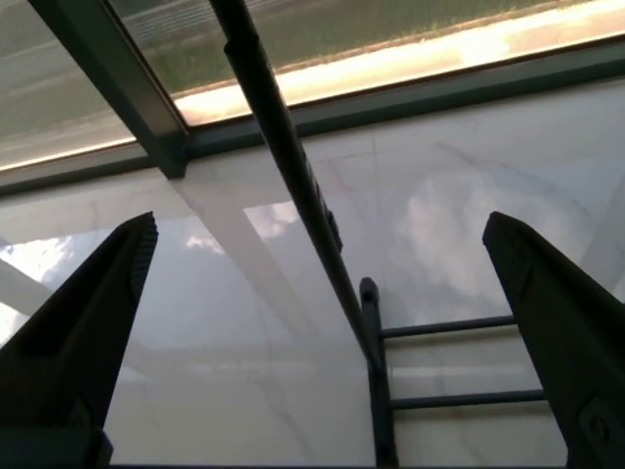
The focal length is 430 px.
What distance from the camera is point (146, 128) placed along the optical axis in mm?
781

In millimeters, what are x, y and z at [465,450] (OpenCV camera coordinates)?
(167, 237, 477)

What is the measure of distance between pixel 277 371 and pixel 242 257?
0.705 feet

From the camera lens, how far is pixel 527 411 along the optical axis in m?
0.485

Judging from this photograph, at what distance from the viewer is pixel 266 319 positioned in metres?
0.638

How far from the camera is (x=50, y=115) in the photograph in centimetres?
103.7

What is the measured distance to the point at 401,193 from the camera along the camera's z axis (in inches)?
27.88

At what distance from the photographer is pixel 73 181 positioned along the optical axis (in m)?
0.971

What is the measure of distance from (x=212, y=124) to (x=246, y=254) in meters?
0.326

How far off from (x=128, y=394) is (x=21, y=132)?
2.772 feet

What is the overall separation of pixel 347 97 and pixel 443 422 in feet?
1.951

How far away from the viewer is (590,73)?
0.718m

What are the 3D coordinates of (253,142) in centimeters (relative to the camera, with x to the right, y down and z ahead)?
(-12.3, -18.8, 86.8)

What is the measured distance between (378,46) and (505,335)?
654 millimetres

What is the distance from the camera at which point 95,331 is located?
146 millimetres

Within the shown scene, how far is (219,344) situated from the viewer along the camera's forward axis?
2.079ft

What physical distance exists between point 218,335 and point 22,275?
0.518m

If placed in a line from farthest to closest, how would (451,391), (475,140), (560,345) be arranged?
(475,140), (451,391), (560,345)

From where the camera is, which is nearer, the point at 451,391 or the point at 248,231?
the point at 451,391

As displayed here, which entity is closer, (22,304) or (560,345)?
(560,345)

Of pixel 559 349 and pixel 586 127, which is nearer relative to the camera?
pixel 559 349

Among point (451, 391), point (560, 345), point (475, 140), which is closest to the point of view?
point (560, 345)

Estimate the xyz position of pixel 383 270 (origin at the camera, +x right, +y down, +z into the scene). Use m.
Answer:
(0.102, 0.053, 0.634)
